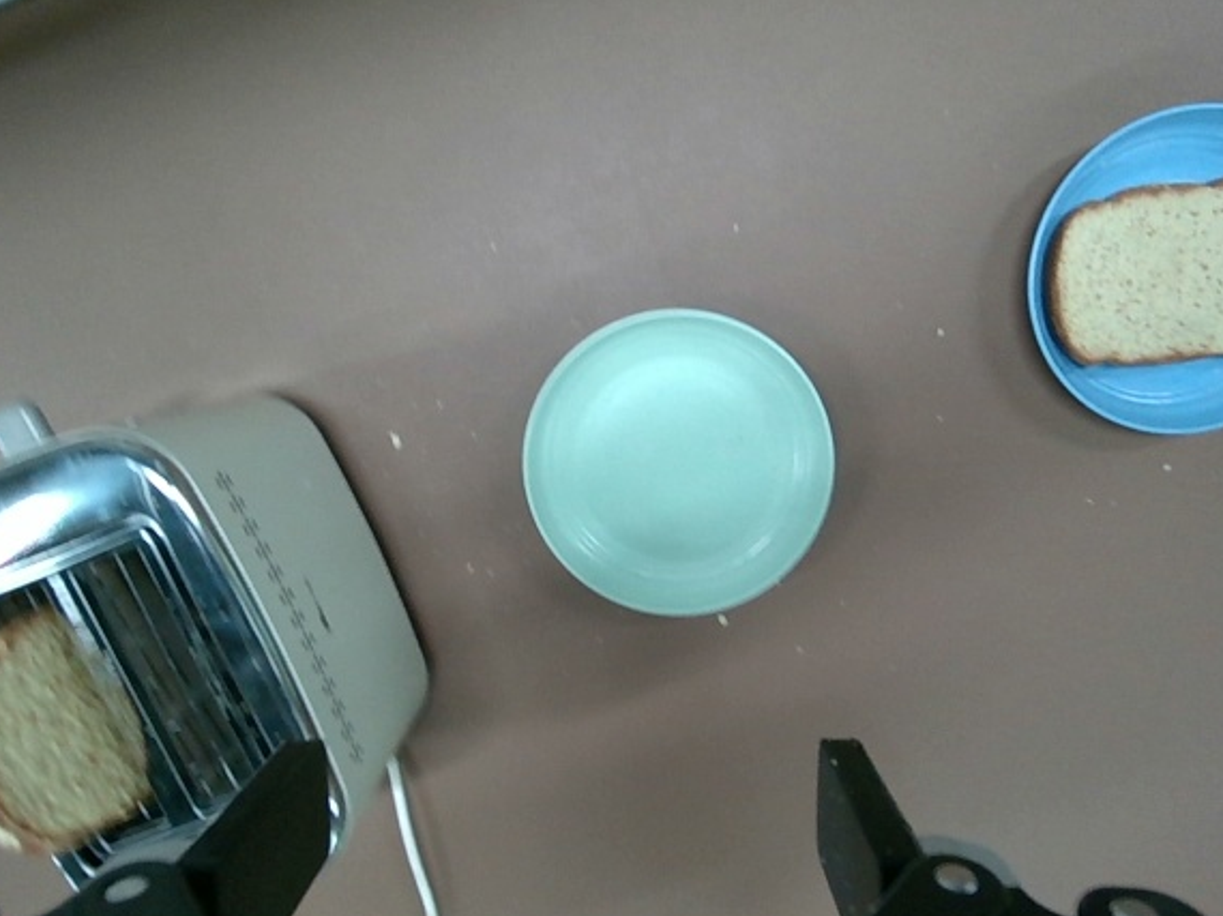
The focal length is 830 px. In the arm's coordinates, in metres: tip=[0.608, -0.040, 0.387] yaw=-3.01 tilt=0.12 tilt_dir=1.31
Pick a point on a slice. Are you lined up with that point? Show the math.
Slice: at (31, 734)
Where the gripper would land: (640, 419)
Gap right in the image ≈ -0.278 m
Gap up in the image ≈ -0.109 m
Image right, in the arm's axes = (cos(yaw), sin(yaw)) = (cos(-3.01), sin(-3.01)) = (-0.991, -0.131)
Image up, in the arm's axes = (-sin(yaw), cos(yaw)) = (0.131, -0.991)
Move = gap right · image right + gap up · image up = -0.278 · (-0.991, -0.131) + (-0.109) · (0.131, -0.991) = (0.261, 0.144) m
Target = tip + move = (0.608, -0.040) + (0.261, 0.144) = (0.869, 0.104) m
Length of the move = √(0.261² + 0.144²) = 0.298 m
Lined up (within 0.02 m)? 0.298 ≥ 0.02, so no
